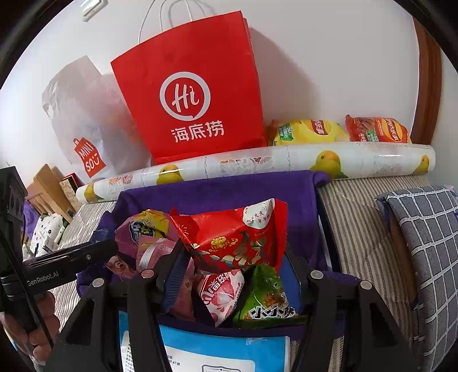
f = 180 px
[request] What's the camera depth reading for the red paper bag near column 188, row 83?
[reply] 216 millimeters
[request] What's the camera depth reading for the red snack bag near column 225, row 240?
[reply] 92 millimeters
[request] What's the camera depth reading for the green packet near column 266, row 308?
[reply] 124 millimeters
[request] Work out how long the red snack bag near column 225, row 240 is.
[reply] 55 millimeters
